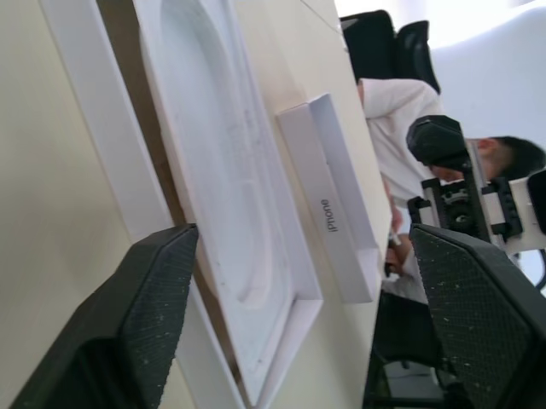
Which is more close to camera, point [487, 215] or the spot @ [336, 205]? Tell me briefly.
Point [487, 215], by the look of it.

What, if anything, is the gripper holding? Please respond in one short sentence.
The gripper is not holding anything.

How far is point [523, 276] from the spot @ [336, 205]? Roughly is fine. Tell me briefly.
They're about 23 cm apart.

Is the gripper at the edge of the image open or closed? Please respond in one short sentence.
The gripper is open.

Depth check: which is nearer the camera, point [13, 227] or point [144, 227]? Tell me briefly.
Point [13, 227].

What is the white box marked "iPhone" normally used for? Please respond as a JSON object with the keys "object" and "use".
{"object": "white box marked iPhone", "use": "packaging a mobile phone"}

